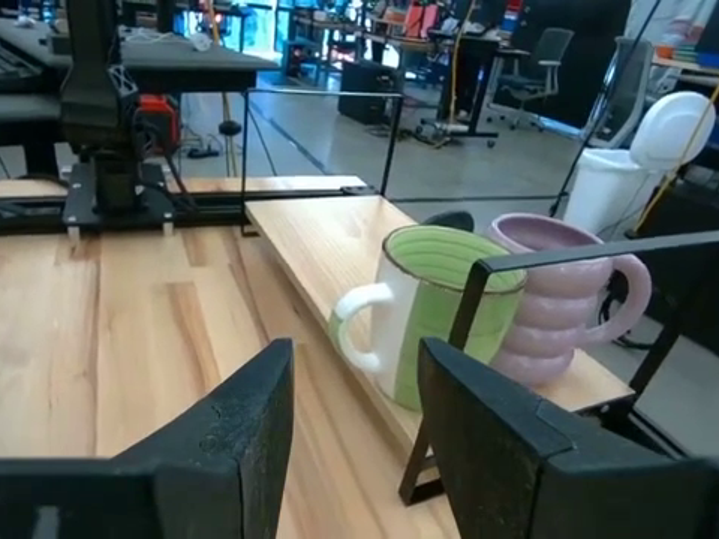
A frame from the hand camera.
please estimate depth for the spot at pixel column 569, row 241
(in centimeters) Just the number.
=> 37
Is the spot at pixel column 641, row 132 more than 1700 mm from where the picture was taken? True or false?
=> True
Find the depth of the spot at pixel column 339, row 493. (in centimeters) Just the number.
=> 31
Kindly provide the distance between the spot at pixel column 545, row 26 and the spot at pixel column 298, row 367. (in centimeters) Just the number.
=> 475
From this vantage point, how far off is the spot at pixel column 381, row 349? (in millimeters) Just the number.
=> 308
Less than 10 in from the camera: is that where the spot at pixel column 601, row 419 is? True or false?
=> False
